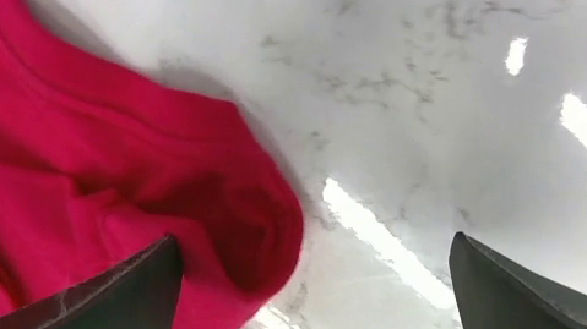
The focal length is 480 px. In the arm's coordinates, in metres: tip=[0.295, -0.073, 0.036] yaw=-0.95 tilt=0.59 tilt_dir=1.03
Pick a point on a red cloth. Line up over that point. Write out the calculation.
Red cloth: pixel (71, 162)
Going straight down, the gripper lands at: (331, 221)
Error right in the picture ≈ -0.100 m
Error up in the picture ≈ 0.017 m
Picture right, in the arm's axes = (cos(yaw), sin(yaw)) = (cos(-0.95), sin(-0.95)) = (0.582, -0.813)
Picture up, in the arm's axes = (-sin(yaw), cos(yaw)) = (0.813, 0.582)
Move = error right · picture right + error up · picture up = -0.100 · (0.582, -0.813) + 0.017 · (0.813, 0.582) = (-0.044, 0.091) m
New position = tip + move = (0.295, -0.073) + (-0.044, 0.091) = (0.251, 0.018) m
Length of the move = √((-0.044)² + 0.091²) = 0.101 m
Lined up to begin with (within 0.02 m)? 0.101 ≥ 0.02, so no
